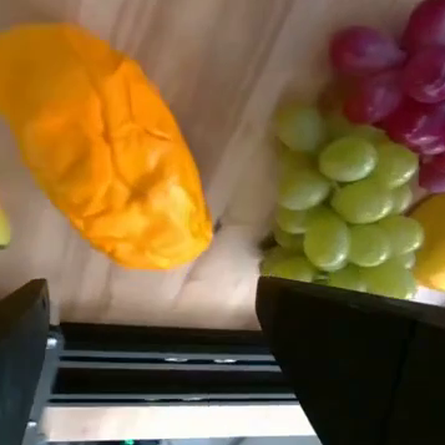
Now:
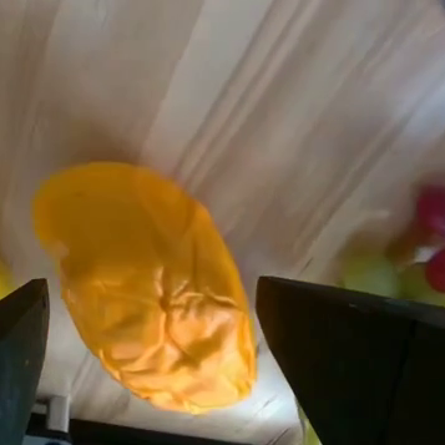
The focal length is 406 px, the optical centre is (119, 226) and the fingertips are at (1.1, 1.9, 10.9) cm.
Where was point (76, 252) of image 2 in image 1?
[23, 101]
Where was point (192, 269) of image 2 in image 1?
[127, 104]
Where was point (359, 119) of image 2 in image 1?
out of view
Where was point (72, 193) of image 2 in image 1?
[13, 49]
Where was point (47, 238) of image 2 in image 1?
out of view
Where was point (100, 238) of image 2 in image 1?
[41, 83]
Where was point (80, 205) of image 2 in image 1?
[21, 58]
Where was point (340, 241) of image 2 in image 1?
[271, 104]
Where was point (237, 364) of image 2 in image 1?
[185, 202]
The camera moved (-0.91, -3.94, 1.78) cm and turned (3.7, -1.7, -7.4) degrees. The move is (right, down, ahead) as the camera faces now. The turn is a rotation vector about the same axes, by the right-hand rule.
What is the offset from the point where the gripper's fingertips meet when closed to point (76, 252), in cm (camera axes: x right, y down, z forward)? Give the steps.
Same point in image 1: (23, 101)
Lens distortion: small
With the camera's turn undone = (23, 101) rotated by (-3.7, 1.7, 7.4) degrees = (52, 120)
Disparity in y = 120 - 252 = -132 px
Pixels from centre = 120 - 226 = -106 px
Depth = (focal length · move down - pixels from centre · move ahead) / disparity = (406 · (-3.94) - (-106) · 1.78) / (-132) = (-1599.64 - (-188.68)) / (-132) = -1410.96 / (-132) = 10.7 cm
Right of the camera = (x - centre x) · depth / focal length = (76 - 119) · 10.7 / 406 = -1.1 cm
Down from the camera = (y - centre y) · depth / focal length = (252 - 226) · 10.7 / 406 = 0.7 cm
From the fingertips = (right, down, depth) - fingertips = (-1.1, 0.7, 10.7) - (1.1, 1.9, 10.9) = (-2.2, -1.2, -0.2) cm
Between the fingers? maybe
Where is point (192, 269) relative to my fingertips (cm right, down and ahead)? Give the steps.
Same point in image 1: (127, 104)
Lens distortion: small
With the camera's turn undone = (127, 104) rotated by (-3.7, 1.7, 7.4) degrees = (153, 135)
Disparity in y = 135 - 269 = -134 px
Pixels from centre = 135 - 226 = -91 px
Depth = (focal length · move down - pixels from centre · move ahead) / disparity = (406 · (-3.94) - (-91) · 1.78) / (-134) = (-1599.64 - (-161.98)) / (-134) = -1437.66 / (-134) = 10.7 cm
Right of the camera = (x - centre x) · depth / focal length = (192 - 119) · 10.7 / 406 = 1.9 cm
Down from the camera = (y - centre y) · depth / focal length = (269 - 226) · 10.7 / 406 = 1.1 cm
From the fingertips = (right, down, depth) - fingertips = (1.9, 1.1, 10.7) - (1.1, 1.9, 10.9) = (0.8, -0.8, -0.2) cm
Between the fingers? yes
